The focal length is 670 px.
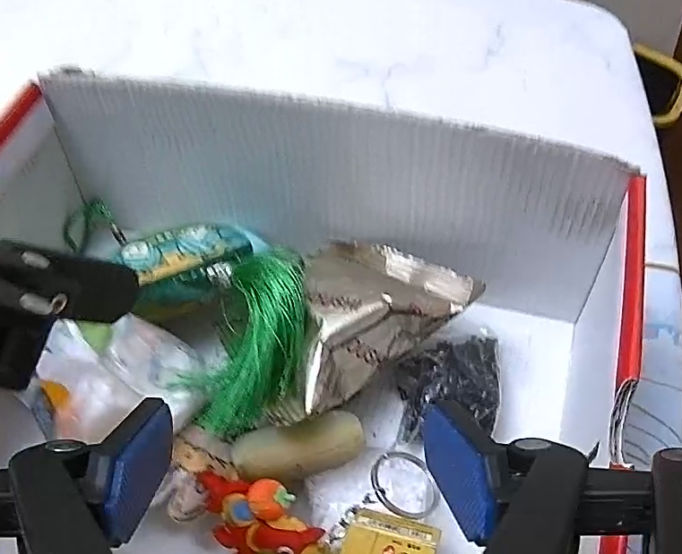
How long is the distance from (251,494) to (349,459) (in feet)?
0.139

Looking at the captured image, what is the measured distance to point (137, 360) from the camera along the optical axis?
253mm

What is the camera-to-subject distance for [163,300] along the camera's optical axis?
286 millimetres

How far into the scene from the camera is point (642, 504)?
8.3 cm

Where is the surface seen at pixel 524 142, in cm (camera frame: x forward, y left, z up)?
(24.5, -7.0, 5.0)

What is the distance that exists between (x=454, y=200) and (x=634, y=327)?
10.4cm

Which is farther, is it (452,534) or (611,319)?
(452,534)

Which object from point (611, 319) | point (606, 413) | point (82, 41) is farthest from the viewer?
point (82, 41)

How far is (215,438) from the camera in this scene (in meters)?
0.258

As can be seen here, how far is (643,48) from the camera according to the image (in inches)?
47.95

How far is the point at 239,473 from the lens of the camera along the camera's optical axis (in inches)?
9.77

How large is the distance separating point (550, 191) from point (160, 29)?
0.364 metres

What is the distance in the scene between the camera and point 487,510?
91mm

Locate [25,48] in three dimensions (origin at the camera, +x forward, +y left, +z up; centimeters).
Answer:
(49.1, 26.1, 19.0)

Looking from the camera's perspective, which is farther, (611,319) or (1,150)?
(1,150)

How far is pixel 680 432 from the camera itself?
0.275 meters

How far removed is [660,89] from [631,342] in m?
1.194

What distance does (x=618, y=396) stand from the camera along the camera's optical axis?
7.49 inches

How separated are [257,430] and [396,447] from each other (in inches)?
2.67

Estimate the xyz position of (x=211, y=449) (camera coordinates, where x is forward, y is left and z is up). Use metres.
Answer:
(0.258, 0.051, -0.069)

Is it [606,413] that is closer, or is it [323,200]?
[606,413]

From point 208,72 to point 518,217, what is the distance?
0.892ft

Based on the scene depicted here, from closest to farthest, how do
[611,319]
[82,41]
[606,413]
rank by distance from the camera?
1. [606,413]
2. [611,319]
3. [82,41]
